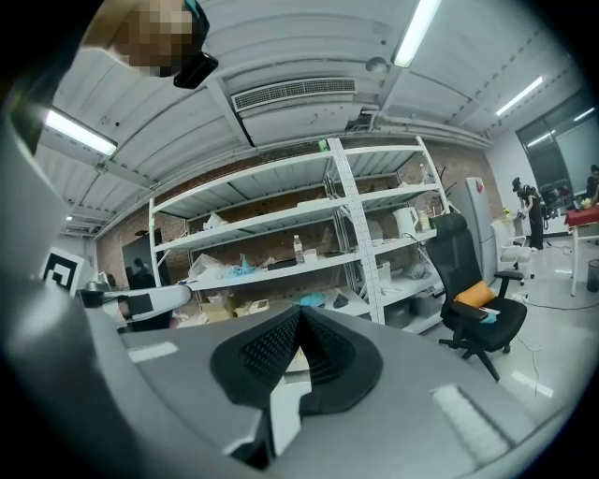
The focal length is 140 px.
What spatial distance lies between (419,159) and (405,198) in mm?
1006

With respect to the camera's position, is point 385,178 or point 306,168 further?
point 385,178

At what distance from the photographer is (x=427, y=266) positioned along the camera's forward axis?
1012mm

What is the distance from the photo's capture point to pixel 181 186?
172.9 centimetres

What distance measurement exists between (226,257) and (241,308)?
0.790 meters

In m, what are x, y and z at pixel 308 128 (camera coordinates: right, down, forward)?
(0.087, -1.301, 1.449)

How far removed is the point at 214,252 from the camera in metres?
1.621

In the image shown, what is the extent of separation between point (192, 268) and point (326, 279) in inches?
53.80

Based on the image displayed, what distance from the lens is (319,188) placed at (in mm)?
1613

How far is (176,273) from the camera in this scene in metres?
1.642

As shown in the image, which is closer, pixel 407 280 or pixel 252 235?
pixel 407 280

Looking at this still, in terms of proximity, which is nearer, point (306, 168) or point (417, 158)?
point (306, 168)

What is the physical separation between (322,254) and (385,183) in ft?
4.140

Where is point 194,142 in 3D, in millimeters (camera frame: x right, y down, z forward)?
(-1471, -1298, 1445)

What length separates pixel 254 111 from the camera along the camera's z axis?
1.127 m

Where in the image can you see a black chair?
(506, 321)

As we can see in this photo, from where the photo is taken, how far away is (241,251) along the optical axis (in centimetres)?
161.4

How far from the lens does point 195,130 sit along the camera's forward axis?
1.266 metres
